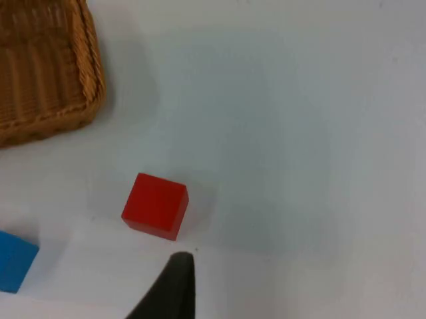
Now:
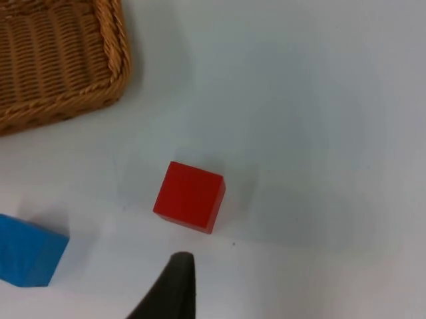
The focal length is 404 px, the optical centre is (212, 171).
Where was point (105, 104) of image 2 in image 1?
[79, 125]
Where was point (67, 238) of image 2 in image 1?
[37, 247]
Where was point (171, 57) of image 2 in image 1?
[140, 87]
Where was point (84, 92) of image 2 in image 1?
[61, 113]
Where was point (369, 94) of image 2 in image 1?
[311, 120]
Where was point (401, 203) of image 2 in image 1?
[340, 212]
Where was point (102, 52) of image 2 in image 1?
[77, 81]
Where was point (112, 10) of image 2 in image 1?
[89, 44]
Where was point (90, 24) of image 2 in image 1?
[66, 57]
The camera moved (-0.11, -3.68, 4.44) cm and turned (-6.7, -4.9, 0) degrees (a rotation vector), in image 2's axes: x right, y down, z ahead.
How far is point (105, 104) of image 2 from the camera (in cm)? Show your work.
Same point in image 1: (79, 125)
Lens distortion: small
Without the rotation = (79, 125) rotated by (6.7, 4.9, 0) degrees = (114, 78)
Shift in y = 78 − 104 = -26 px
Pixels from centre = 78 − 171 = -93 px
Depth = (focal length × move down − pixels from centre × move ahead) / shift = (404 × (-3.68) − (-93) × 4.44) / (-26) = (-1486.72 − (-412.92)) / (-26) = -1073.8 / (-26) = 41.3 cm
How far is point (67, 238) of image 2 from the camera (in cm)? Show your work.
Same point in image 1: (37, 247)
Lens distortion: small
Without the rotation = (37, 247) rotated by (6.7, 4.9, 0) degrees = (79, 197)
Shift in y = 197 − 238 = -41 px
Pixels from centre = 197 − 171 = 26 px
Depth = (focal length × move down − pixels from centre × move ahead) / shift = (404 × (-3.68) − 26 × 4.44) / (-41) = (-1486.72 − 115.44) / (-41) = -1602.16 / (-41) = 39.1 cm
